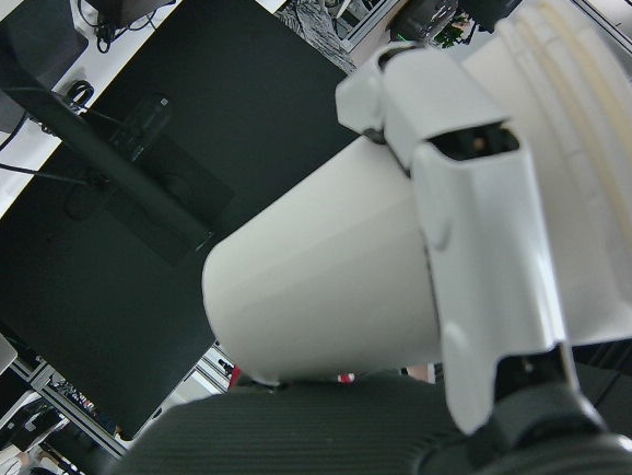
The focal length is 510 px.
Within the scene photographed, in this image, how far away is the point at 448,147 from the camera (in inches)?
3.28

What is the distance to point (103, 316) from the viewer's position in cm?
63.1

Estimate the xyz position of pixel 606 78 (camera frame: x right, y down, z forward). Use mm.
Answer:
(50, -27, 86)

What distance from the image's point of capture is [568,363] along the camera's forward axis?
73 mm

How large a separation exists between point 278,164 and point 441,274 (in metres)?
0.549

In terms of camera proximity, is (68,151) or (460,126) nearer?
(460,126)

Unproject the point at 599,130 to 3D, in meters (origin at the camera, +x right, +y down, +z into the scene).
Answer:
(0.048, -0.018, 0.085)

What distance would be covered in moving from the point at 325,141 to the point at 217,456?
554 mm

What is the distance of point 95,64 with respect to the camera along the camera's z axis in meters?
0.740

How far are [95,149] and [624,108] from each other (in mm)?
549

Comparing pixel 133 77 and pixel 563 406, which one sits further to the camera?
pixel 133 77

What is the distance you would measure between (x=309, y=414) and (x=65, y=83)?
0.761 metres

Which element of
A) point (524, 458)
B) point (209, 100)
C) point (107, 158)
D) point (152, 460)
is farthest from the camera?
point (209, 100)

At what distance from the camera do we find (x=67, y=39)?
61.4 cm

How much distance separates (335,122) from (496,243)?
564 mm

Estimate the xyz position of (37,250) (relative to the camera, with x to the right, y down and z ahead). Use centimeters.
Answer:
(-34.9, 1.6, 63.9)

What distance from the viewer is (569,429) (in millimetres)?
68

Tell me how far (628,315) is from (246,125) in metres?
0.568

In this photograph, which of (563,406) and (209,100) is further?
(209,100)

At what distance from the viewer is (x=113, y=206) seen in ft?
2.062

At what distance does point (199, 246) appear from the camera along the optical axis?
0.563 m

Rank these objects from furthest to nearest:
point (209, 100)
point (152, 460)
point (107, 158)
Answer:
1. point (209, 100)
2. point (107, 158)
3. point (152, 460)

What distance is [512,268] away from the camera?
0.075 m
